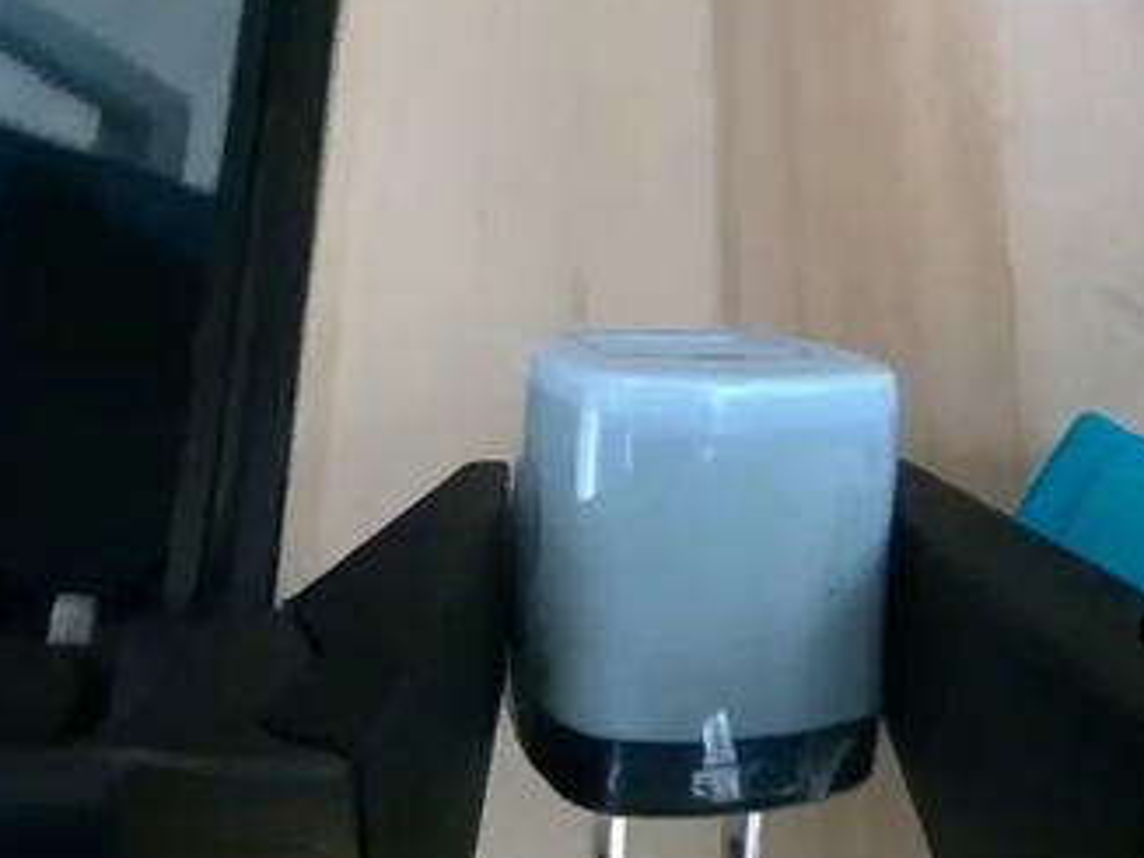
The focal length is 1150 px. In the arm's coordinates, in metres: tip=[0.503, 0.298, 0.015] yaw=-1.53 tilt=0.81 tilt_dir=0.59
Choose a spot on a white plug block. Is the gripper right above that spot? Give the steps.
White plug block: pixel (708, 513)
Going straight down, the gripper lands at: (709, 521)
Offset right in the picture ≈ 0.011 m
Offset up in the picture ≈ -0.003 m
Picture right, in the arm's axes = (cos(yaw), sin(yaw)) = (cos(-1.53), sin(-1.53)) = (0.041, -0.999)
Picture up, in the arm's axes = (-sin(yaw), cos(yaw)) = (0.999, 0.041)
Move = offset right × picture right + offset up × picture up = 0.011 × (0.041, -0.999) + (-0.003) × (0.999, 0.041) = (-0.003, -0.011) m
Target = tip + move = (0.503, 0.298) + (-0.003, -0.011) = (0.500, 0.287) m
Length of the move = √((-0.003)² + (-0.011)²) = 0.011 m
Lined up (within 0.02 m)? 0.011 < 0.02, so yes
